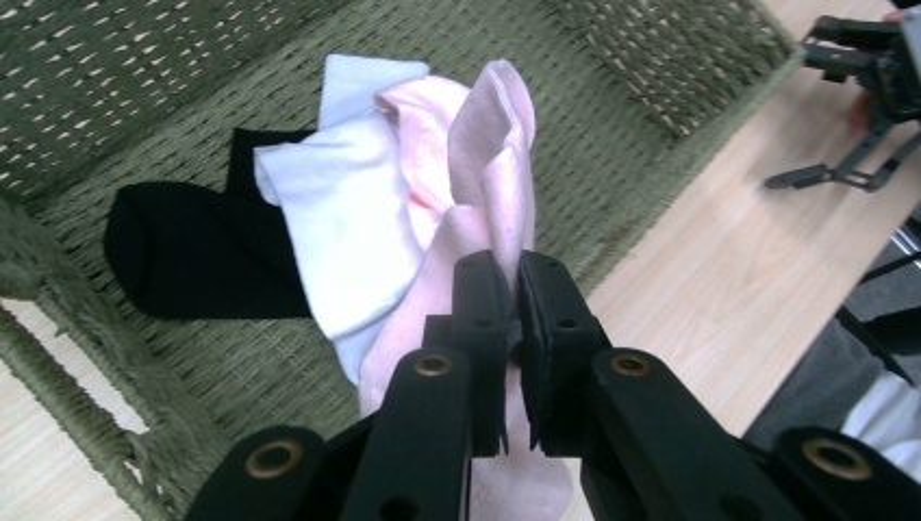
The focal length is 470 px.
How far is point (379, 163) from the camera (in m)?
0.288
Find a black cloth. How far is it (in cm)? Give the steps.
Pixel: (200, 255)
Endpoints: (109, 223), (283, 223)
Span in pixels = 283 − 109 = 174 px
Physical span ≈ 9.3 cm
Distance = focal length × physical span / span in pixels = 470 × 9.3 / 174 = 25.1 cm
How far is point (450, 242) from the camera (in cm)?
15.4
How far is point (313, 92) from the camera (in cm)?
32.0
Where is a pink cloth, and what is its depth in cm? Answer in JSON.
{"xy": [522, 485], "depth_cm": 13.7}
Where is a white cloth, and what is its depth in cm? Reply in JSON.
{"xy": [885, 417], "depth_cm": 43.1}
